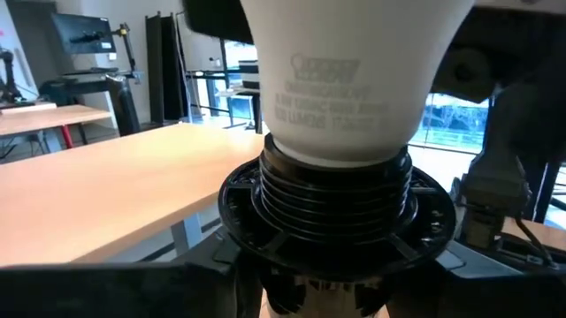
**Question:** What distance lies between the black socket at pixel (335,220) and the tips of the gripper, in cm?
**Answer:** 4.2 cm in a straight line.

